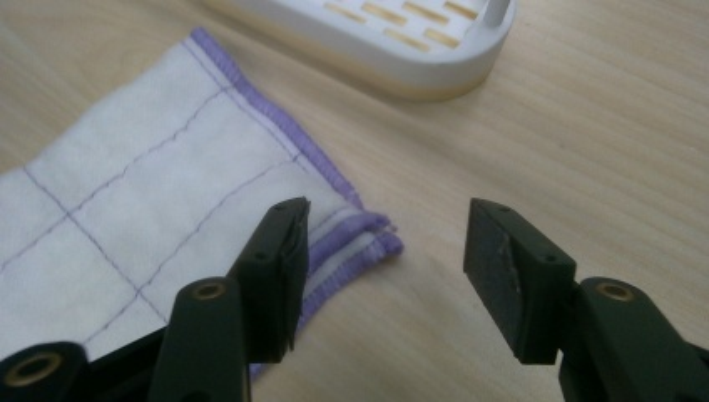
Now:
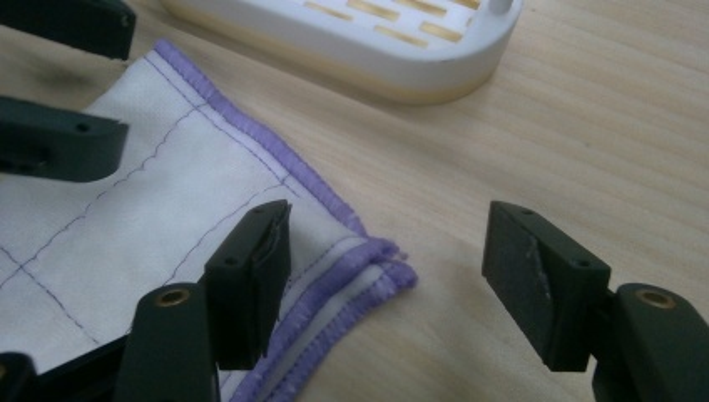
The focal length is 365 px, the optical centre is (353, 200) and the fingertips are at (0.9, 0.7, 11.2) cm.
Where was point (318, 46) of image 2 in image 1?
[334, 43]
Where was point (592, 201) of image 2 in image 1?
[561, 195]
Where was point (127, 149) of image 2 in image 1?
[162, 121]
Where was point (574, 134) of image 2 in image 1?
[551, 137]
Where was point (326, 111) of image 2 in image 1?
[337, 101]
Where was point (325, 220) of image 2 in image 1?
[329, 192]
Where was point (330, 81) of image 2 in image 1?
[342, 75]
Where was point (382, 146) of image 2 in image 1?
[383, 135]
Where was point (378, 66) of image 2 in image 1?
[385, 64]
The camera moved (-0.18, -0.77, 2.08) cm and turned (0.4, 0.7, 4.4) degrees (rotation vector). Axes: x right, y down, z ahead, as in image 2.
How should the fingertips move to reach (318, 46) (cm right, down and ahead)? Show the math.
In image 1: (334, 43)
Lens distortion: small
With the camera's turn undone = (334, 43) rotated by (-0.4, -0.7, -4.4) degrees = (318, 48)
Parallax in y = 48 - 46 = 2 px, too small to triangulate
Depth by eye ~ 13.5 cm
Right of the camera = (x - centre x) * depth / focal length = (318 - 353) * 13.5 / 365 = -1.3 cm
Down from the camera = (y - centre y) * depth / focal length = (46 - 200) * 13.5 / 365 = -5.7 cm
Offset = (right, down, depth) - fingertips = (-1.3, -5.7, 13.5) - (0.9, 0.7, 11.2) = (-2.2, -6.4, 2.3) cm
Between the fingers? no
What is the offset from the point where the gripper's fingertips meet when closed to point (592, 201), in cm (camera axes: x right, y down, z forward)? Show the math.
In image 1: (561, 195)
Lens distortion: small
With the camera's turn undone = (561, 195) rotated by (-0.4, -0.7, -4.4) degrees = (554, 182)
Parallax in x = 554 - 592 = -38 px
Pixels from centre = 554 - 353 = 201 px
Depth = (focal length * move right - pixels from centre * move ahead) / parallax = (365 * (-0.18) - 201 * 2.08) / (-38) = (-65.7 - 418.08) / (-38) = -483.78 / (-38) = 12.7 cm
Right of the camera = (x - centre x) * depth / focal length = (592 - 353) * 12.7 / 365 = 8.3 cm
Down from the camera = (y - centre y) * depth / focal length = (201 - 200) * 12.7 / 365 = 0.0 cm
Offset = (right, down, depth) - fingertips = (8.3, 0.0, 12.7) - (0.9, 0.7, 11.2) = (7.4, -0.7, 1.5) cm
Between the fingers? no
